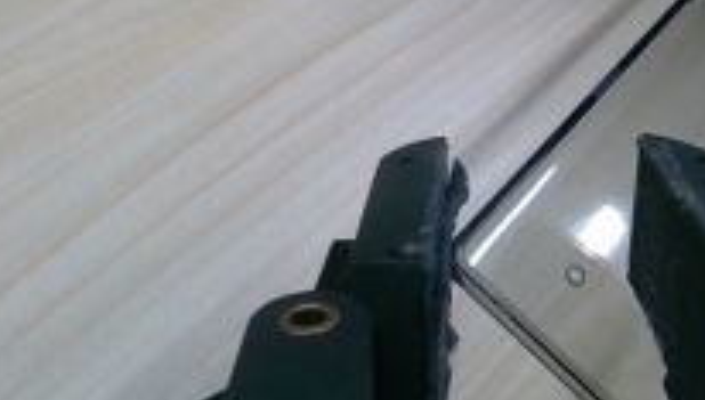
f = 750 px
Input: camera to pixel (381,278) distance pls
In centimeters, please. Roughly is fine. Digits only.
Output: 7
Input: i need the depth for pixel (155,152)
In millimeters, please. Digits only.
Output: 204
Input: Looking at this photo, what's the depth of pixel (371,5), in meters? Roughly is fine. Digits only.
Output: 0.24
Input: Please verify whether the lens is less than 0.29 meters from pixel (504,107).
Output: yep
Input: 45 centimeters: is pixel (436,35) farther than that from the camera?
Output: nope
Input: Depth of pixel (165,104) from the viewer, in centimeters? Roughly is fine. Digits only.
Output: 21
